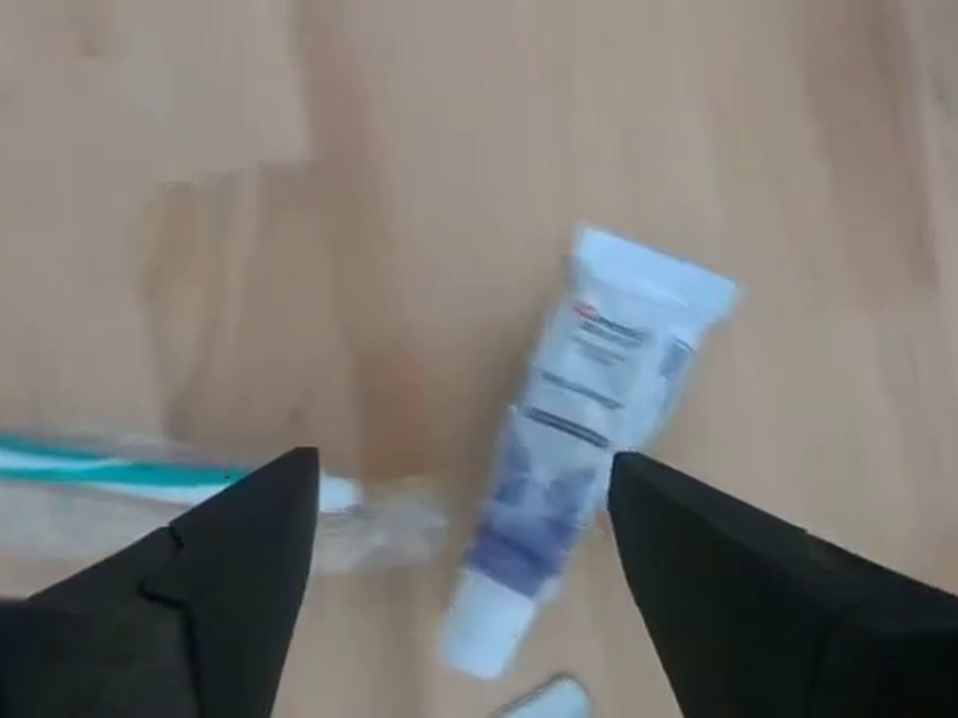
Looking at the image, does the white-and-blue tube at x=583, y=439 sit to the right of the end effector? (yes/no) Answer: Yes
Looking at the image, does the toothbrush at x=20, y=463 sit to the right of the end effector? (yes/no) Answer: No
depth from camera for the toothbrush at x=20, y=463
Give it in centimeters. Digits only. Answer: 14
